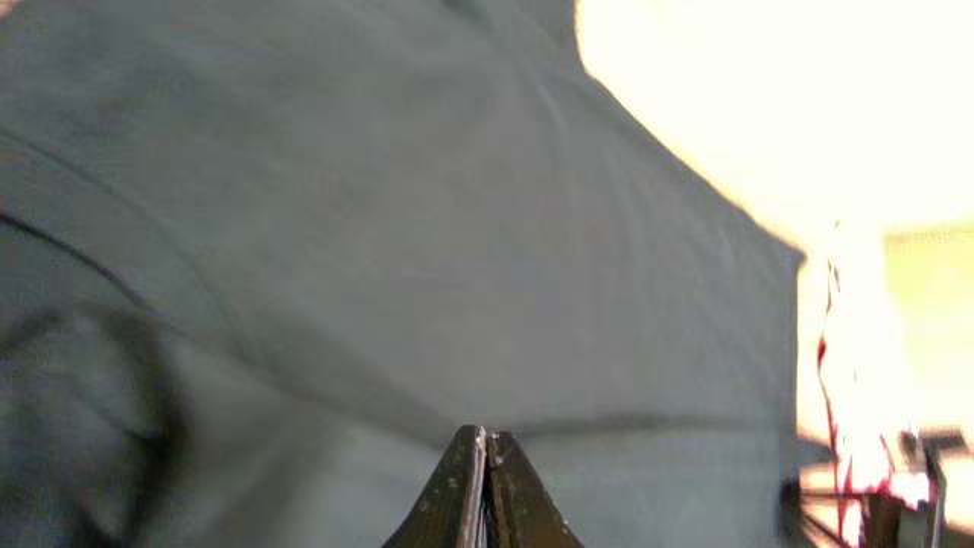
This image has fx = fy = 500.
To line up with the black fabric at [381, 203], the gripper must shift left.
